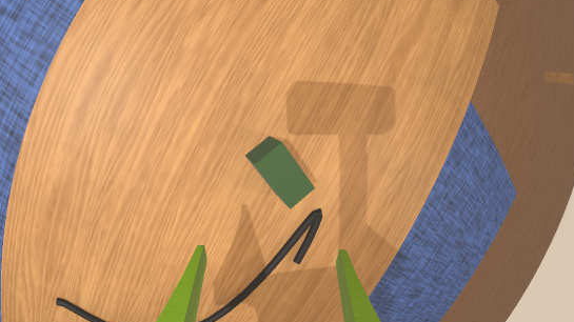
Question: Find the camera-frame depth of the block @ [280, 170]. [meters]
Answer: 0.19 m

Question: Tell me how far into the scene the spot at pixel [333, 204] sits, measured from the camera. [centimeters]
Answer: 24 cm

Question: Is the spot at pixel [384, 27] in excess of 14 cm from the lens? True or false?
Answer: True

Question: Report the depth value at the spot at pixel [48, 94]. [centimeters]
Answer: 15 cm

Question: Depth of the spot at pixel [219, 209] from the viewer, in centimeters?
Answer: 21 cm

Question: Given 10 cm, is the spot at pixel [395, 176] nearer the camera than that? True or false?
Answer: False

